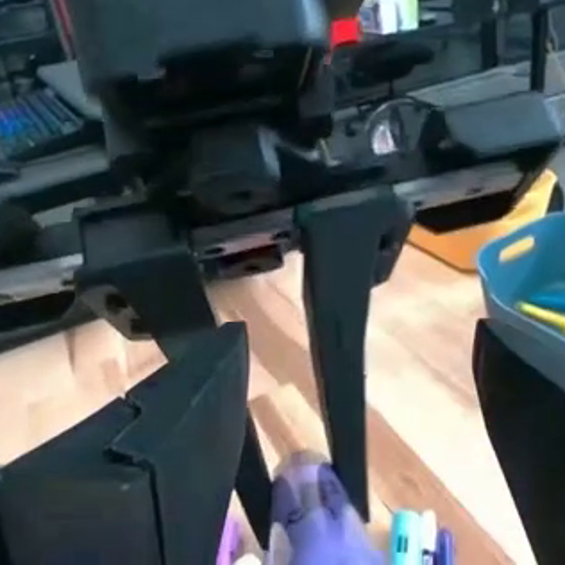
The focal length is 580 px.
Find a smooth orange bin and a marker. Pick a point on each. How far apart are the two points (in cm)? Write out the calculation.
Smooth orange bin: pixel (458, 252), depth ≈ 63.8 cm
Marker: pixel (428, 514), depth ≈ 37.7 cm
Difference across the image ≈ 18.7 cm
Depth difference = 63.8 - 37.7 = 26.1 cm
Straight-line distance = sqrt(difference across the image^2 + depth difference^2) = sqrt(18.7^2 + 26.1^2) = 32.1 cm
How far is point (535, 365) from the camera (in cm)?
8.3
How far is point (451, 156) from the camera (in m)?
0.17
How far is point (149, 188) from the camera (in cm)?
15.3
